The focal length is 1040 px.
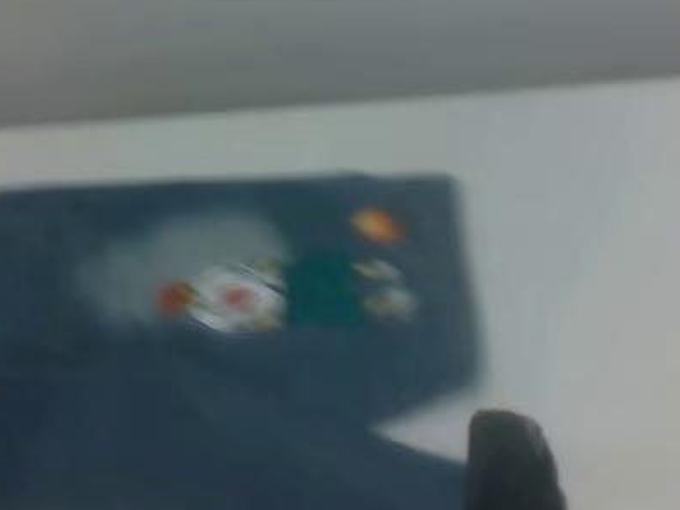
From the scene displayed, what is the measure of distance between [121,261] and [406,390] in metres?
0.235

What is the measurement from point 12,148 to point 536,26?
43.6cm

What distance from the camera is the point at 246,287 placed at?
0.689 metres

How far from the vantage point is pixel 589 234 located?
2.256 feet

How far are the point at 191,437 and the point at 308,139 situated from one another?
0.904 ft

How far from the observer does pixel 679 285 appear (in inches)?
25.51

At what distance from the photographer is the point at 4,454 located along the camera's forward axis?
636mm

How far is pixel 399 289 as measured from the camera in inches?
26.22

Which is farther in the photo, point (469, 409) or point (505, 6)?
point (505, 6)

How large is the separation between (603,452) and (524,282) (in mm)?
128

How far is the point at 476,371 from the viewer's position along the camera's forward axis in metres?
0.624

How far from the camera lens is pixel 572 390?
2.002 ft

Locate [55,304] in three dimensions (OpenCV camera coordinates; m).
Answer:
(-0.193, 0.034, 0.711)

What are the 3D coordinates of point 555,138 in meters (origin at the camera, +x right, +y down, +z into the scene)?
(0.156, -0.085, 0.754)

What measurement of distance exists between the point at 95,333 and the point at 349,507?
0.707 feet

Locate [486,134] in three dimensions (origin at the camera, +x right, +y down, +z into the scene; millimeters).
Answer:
(108, -89, 769)

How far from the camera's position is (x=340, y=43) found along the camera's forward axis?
85.7 centimetres

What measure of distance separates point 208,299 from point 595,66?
0.389 meters

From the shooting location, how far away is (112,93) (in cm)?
90.6

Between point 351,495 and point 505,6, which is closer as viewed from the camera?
point 351,495

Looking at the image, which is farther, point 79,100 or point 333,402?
point 79,100
